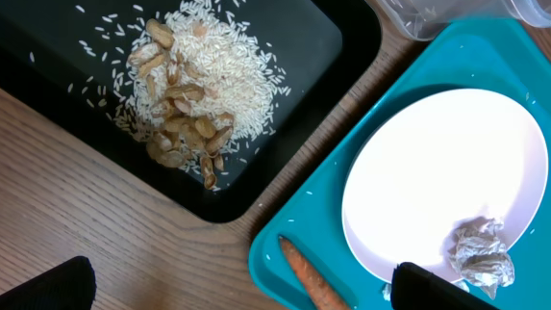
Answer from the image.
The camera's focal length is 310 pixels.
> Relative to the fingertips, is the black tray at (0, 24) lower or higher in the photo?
higher
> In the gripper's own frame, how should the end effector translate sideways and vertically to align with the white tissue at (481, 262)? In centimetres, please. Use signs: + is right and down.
(20.8, 12.5)
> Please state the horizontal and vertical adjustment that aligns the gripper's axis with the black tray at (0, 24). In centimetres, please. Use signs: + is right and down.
(-17.0, -6.4)
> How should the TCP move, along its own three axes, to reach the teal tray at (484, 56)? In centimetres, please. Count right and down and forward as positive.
(19.8, -3.9, 19.7)
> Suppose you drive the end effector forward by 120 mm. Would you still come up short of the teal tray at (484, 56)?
yes
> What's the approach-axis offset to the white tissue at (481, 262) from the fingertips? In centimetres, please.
13.5
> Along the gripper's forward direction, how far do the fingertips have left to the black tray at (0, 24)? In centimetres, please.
16.5
